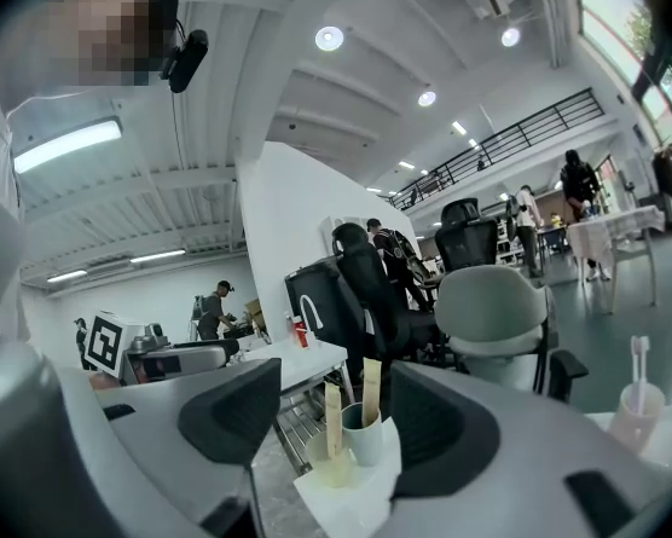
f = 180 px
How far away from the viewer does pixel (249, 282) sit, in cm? Around 423.1 cm.
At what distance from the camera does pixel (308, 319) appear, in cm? Around 106.5 cm.
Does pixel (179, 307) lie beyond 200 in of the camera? No.
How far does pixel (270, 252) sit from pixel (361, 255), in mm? Around 1068 mm.
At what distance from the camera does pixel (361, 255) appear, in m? Around 0.914 m.
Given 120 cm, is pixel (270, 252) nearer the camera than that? No.
